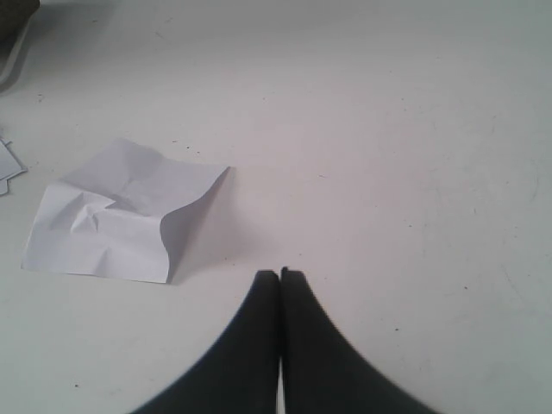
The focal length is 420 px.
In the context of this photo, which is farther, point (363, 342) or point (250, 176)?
point (250, 176)

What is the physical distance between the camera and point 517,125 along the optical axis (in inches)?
14.93

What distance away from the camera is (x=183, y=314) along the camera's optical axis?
0.846ft

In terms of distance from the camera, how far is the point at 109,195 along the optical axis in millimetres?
309

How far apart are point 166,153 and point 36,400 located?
0.203 metres

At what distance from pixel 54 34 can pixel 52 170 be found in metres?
0.282

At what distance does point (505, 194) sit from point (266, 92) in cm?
23.8

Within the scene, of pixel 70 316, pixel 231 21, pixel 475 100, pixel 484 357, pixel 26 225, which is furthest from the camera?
pixel 231 21

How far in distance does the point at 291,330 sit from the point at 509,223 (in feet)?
0.870

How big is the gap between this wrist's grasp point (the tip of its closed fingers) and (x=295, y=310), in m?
0.028

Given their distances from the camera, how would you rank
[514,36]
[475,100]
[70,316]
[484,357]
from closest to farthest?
1. [484,357]
2. [70,316]
3. [475,100]
4. [514,36]

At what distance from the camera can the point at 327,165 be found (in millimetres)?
350

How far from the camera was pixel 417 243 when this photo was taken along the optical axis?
288 millimetres

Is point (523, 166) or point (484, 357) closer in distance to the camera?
point (484, 357)

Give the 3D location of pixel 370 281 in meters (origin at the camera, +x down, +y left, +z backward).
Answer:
(0.059, -0.060, -0.268)

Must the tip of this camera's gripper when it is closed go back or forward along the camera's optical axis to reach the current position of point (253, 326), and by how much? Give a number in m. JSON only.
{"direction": "back", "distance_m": 0.034}

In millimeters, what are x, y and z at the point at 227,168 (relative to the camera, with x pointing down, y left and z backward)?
(-16, 39, -351)

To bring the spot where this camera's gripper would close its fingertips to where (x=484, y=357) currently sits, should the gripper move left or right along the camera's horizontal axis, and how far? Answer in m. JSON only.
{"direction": "right", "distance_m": 0.111}

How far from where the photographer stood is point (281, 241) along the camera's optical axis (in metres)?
0.294

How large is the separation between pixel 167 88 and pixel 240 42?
12.2 cm

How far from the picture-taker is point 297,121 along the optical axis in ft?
1.303

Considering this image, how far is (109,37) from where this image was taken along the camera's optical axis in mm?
540

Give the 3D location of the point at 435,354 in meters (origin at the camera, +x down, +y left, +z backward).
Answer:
(0.091, -0.088, -0.233)

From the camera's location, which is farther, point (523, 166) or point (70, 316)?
point (523, 166)

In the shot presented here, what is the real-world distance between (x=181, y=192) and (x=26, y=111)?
0.219 metres

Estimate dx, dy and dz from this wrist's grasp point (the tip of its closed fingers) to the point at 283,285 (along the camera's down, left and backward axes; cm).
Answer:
(-0.8, -0.1, 1.4)

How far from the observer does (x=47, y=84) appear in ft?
1.515
